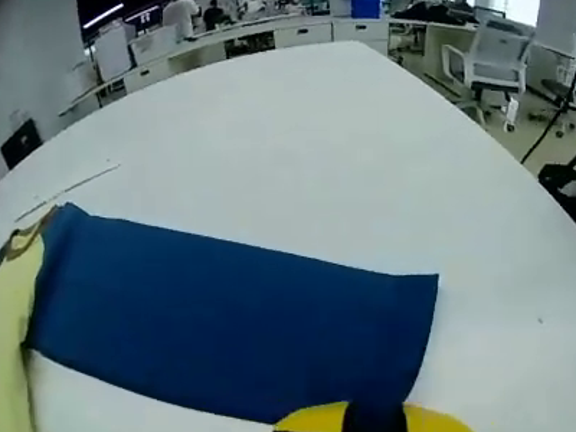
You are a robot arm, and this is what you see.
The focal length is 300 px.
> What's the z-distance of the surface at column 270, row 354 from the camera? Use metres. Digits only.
0.138
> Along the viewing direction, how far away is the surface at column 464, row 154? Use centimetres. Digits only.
24.8
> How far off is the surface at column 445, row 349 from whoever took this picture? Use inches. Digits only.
4.8
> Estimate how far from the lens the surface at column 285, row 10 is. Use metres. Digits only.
4.531
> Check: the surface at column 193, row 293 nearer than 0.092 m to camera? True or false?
False
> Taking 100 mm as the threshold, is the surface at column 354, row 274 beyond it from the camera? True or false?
True
